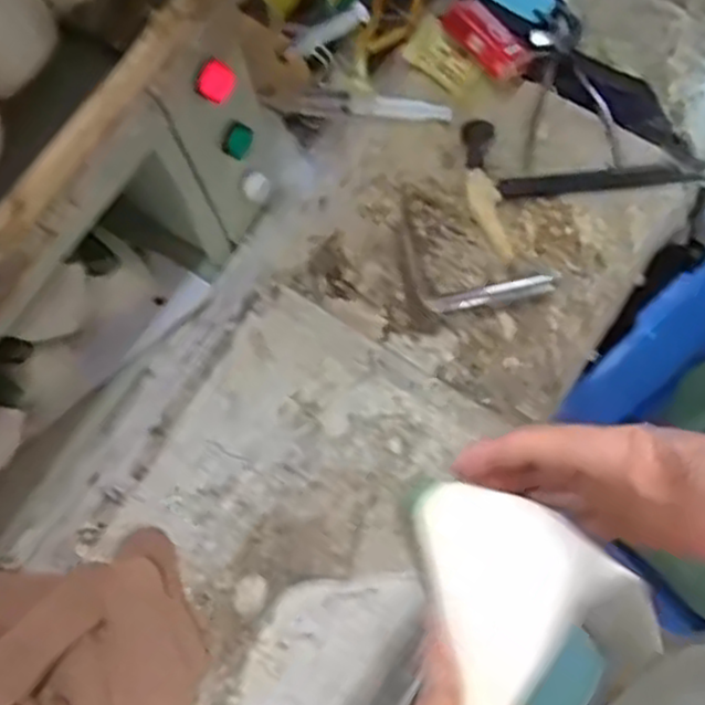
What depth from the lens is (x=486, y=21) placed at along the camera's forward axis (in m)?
0.831

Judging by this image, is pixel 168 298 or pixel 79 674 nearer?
pixel 79 674

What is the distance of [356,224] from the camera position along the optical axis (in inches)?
31.55

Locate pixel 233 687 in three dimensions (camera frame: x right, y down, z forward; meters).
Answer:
(-0.099, 0.282, 0.673)

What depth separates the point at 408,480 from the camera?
70.8 centimetres

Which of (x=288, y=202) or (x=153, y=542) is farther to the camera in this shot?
(x=288, y=202)

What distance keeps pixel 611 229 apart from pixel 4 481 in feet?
2.008

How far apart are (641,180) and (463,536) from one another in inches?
22.83

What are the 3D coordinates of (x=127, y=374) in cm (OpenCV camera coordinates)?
(-21.1, 2.2, 78.6)

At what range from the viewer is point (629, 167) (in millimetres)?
790

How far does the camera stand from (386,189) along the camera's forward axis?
2.652 ft

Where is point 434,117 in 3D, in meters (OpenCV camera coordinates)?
(0.082, -0.227, 0.809)

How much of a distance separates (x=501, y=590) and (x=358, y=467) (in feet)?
1.384

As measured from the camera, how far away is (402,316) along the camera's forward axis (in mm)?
768

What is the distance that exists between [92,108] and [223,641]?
43.0 cm

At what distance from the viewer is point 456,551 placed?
30.8 cm

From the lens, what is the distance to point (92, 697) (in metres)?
0.668

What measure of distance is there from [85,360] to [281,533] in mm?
247

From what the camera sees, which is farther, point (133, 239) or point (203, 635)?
point (133, 239)

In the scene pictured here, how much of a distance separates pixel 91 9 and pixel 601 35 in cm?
51.9

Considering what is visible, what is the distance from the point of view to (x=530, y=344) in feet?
2.464
